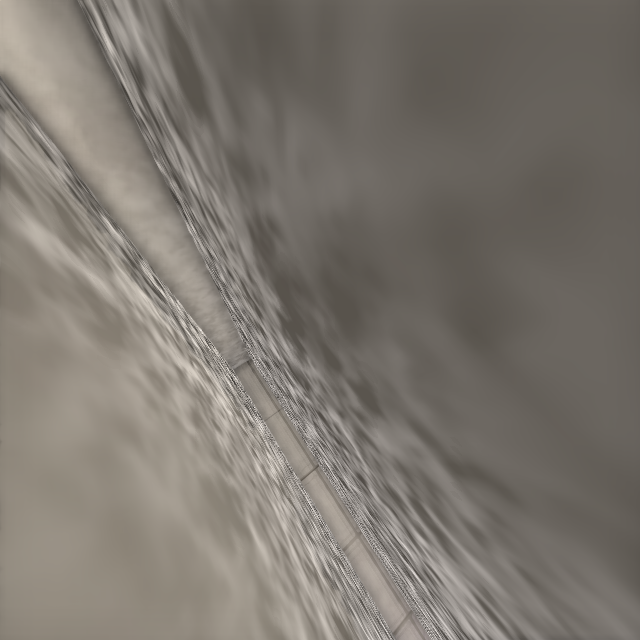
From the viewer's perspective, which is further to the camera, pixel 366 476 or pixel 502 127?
pixel 366 476

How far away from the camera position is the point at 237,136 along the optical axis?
115 mm

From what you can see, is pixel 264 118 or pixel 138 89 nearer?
pixel 264 118

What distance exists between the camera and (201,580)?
0.09 m

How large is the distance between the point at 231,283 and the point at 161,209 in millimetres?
214

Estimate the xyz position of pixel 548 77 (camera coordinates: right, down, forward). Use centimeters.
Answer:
(2.9, -3.1, 3.3)

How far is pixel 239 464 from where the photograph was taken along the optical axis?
0.810ft

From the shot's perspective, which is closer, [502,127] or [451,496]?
[502,127]

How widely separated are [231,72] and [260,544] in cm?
25.2

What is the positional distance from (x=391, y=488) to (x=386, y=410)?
130mm

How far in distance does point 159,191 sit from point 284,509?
0.53 meters

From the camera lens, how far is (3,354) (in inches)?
2.73

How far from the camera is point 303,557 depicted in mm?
272

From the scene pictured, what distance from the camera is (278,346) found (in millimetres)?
334

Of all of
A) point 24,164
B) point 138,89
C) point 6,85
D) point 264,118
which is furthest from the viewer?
point 6,85

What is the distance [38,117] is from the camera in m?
0.29

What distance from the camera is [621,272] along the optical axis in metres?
0.04

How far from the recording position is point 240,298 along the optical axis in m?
0.40

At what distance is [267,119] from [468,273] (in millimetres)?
85

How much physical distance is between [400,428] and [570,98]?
13.3 centimetres

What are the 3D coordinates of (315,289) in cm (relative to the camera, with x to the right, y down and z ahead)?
(-0.2, -1.6, 13.2)

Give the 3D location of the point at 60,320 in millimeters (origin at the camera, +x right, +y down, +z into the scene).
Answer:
(-106, 0, 104)

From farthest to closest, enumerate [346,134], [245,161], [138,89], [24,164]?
[138,89], [24,164], [245,161], [346,134]
